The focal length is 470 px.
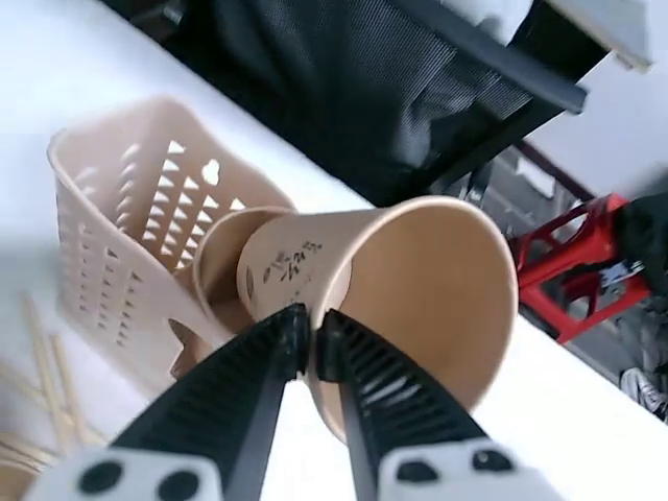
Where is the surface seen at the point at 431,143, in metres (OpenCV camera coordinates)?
(0.136, -0.133, 0.621)

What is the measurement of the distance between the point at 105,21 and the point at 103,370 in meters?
0.340

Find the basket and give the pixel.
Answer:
(116, 199)

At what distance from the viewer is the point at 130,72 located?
0.440m

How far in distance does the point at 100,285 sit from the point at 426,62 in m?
0.413

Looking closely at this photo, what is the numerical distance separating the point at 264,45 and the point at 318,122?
119mm

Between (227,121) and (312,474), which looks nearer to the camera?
(312,474)

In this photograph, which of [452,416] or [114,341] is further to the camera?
[114,341]

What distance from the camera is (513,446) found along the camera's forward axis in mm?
411

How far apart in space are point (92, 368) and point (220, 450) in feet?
0.857

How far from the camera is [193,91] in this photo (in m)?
0.461

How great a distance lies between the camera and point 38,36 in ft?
1.363

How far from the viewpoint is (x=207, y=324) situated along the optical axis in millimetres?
207

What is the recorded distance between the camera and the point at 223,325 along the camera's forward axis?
0.207 metres

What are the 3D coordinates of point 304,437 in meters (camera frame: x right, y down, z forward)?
(-0.017, 0.137, 0.338)

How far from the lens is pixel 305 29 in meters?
0.555

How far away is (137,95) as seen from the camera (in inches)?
16.94

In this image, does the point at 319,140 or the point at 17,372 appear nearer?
the point at 17,372
